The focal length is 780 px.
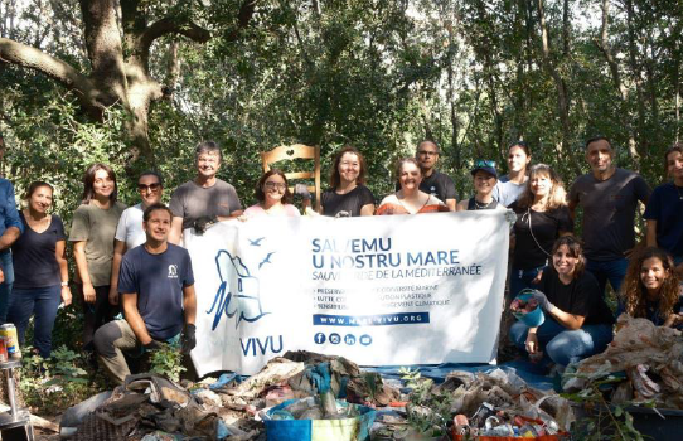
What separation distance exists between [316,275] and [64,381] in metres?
2.09

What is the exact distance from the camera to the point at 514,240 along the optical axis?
6.22 meters

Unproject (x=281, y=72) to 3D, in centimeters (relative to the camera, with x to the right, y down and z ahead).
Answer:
(-106, -262, 1387)

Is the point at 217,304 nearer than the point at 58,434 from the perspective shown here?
No

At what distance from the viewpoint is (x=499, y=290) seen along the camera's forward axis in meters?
6.25

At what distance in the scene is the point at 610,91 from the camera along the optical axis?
16.1 metres

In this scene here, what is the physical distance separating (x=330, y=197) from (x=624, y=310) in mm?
2650

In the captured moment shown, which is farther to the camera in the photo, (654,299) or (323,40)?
(323,40)

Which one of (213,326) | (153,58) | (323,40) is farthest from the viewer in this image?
(153,58)

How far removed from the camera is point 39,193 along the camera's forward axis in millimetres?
6166

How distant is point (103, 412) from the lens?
164 inches

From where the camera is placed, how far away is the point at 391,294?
635 centimetres

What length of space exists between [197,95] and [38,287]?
9.08m

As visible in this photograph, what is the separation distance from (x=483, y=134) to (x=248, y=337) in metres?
13.9

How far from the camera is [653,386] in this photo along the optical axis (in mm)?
3608

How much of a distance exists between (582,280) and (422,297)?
4.66 ft

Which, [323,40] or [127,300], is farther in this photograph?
[323,40]

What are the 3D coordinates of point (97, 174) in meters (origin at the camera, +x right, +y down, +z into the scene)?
(-1.97, -0.37, 6.34)

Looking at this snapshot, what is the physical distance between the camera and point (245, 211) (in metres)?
6.61

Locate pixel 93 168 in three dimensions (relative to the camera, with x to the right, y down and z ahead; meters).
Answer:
(-2.01, -0.42, 6.39)

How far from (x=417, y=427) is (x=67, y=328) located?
5613mm

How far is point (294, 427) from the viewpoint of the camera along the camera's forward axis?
3665 mm

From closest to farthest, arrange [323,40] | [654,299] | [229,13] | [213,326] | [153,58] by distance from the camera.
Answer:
[654,299]
[213,326]
[229,13]
[323,40]
[153,58]
